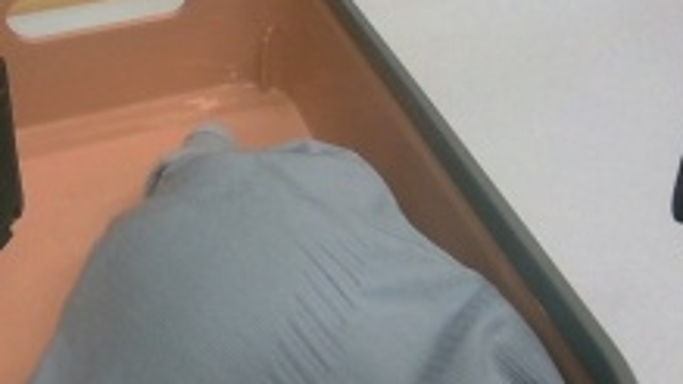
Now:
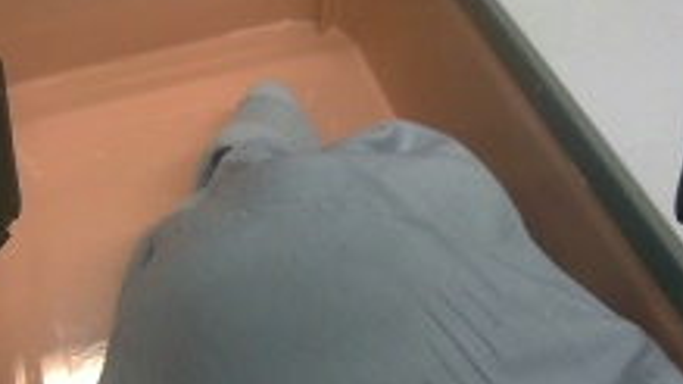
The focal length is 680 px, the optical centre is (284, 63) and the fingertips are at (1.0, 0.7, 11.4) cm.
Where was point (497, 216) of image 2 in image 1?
[375, 197]
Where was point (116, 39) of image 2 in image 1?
[86, 94]
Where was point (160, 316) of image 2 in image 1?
[101, 277]
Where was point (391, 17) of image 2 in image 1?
[315, 70]
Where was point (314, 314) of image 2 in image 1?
[219, 257]
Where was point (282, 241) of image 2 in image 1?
[199, 211]
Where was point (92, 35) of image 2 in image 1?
[65, 90]
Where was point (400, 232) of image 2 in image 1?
[294, 203]
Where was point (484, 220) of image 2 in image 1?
[364, 198]
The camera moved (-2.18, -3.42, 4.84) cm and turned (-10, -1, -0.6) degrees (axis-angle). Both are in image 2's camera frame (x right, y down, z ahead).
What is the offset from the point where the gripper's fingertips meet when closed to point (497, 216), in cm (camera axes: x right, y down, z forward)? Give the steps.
Same point in image 1: (375, 197)
Lens distortion: small
Without the rotation = (375, 197) rotated by (10, 1, 0.6) degrees = (385, 78)
Parallax in y = 78 - 216 = -138 px
Pixels from centre = 78 - 63 = 15 px
Depth = (focal length * move down - pixels from centre * move ahead) / parallax = (680 * (-3.42) - 15 * 4.84) / (-138) = (-2325.6 - 72.6) / (-138) = -2398.2 / (-138) = 17.4 cm
Right of the camera = (x - centre x) * depth / focal length = (497 - 284) * 17.4 / 680 = 5.5 cm
Down from the camera = (y - centre y) * depth / focal length = (216 - 63) * 17.4 / 680 = 3.9 cm
From the fingertips = (right, down, depth) - fingertips = (5.5, 3.9, 17.4) - (1.0, 0.7, 11.4) = (4.5, 3.2, 6.0) cm
Is that point where the fingertips would close? no
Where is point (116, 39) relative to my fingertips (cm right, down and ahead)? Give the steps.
Same point in image 1: (86, 94)
Lens distortion: small
Without the rotation = (86, 94) rotated by (10, 1, 0.6) degrees = (98, -27)
Parallax in y = -27 - 39 = -66 px
Pixels from centre = -27 - 63 = -90 px
Depth = (focal length * move down - pixels from centre * move ahead) / parallax = (680 * (-3.42) - (-90) * 4.84) / (-66) = (-2325.6 - (-435.6)) / (-66) = -1890 / (-66) = 28.6 cm
Right of the camera = (x - centre x) * depth / focal length = (116 - 284) * 28.6 / 680 = -7.1 cm
Down from the camera = (y - centre y) * depth / focal length = (39 - 63) * 28.6 / 680 = -1.0 cm
From the fingertips = (right, down, depth) - fingertips = (-7.1, -1.0, 28.6) - (1.0, 0.7, 11.4) = (-8.1, -1.7, 17.2) cm
Is that point where the fingertips would close? no
